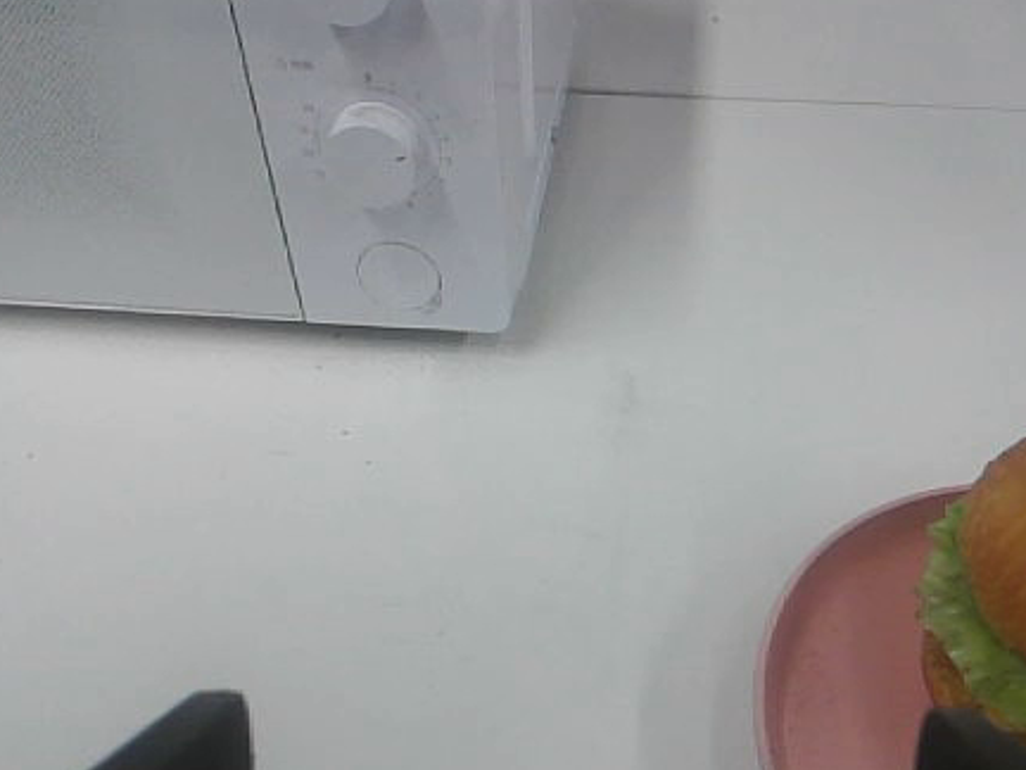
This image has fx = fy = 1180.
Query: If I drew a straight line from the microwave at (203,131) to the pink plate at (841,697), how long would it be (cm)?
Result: approximately 31.6cm
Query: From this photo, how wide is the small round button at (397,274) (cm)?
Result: approximately 3.4cm
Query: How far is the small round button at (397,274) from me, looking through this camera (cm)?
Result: approximately 49.7cm
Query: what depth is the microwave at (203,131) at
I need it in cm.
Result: approximately 45.5cm
